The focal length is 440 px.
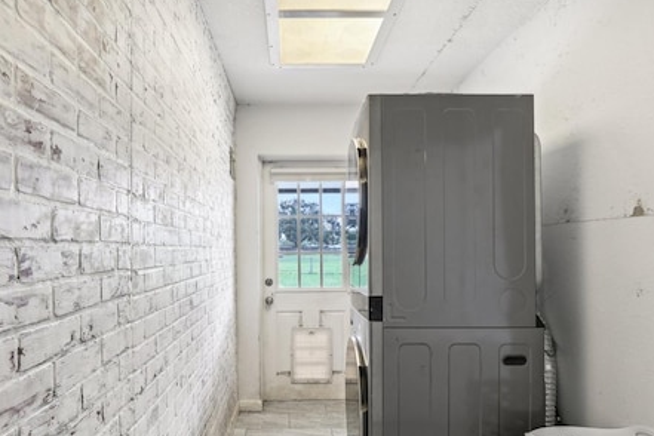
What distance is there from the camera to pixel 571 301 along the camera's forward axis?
1.97m

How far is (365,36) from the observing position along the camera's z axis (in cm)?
255

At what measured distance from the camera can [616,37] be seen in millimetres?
1811

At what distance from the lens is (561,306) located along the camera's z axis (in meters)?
2.03

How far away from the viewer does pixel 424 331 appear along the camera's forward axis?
1689mm

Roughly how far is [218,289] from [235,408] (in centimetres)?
114

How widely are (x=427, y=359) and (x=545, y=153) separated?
48.4 inches

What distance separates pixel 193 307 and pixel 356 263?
76 cm

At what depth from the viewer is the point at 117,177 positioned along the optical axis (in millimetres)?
1106

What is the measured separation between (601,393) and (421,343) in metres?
0.74

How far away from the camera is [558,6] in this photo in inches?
86.5

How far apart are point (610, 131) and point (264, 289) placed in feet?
8.65

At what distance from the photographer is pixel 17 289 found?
667mm

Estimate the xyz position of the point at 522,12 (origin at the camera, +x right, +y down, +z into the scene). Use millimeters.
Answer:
(974, -1022, 2373)

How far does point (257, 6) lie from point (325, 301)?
2343mm

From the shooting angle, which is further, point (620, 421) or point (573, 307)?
point (573, 307)

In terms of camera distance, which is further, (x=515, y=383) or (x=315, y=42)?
(x=315, y=42)

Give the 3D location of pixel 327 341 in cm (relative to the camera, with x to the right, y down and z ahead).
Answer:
(-1, 105, 367)

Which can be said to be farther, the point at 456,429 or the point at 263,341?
the point at 263,341

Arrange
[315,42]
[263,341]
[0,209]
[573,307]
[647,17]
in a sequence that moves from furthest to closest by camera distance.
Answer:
[263,341], [315,42], [573,307], [647,17], [0,209]

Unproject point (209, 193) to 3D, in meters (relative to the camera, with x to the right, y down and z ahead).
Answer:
(-0.65, -0.13, 2.42)

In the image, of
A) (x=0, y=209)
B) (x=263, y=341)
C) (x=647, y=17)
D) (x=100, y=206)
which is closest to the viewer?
(x=0, y=209)

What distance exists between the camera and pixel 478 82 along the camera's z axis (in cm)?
303
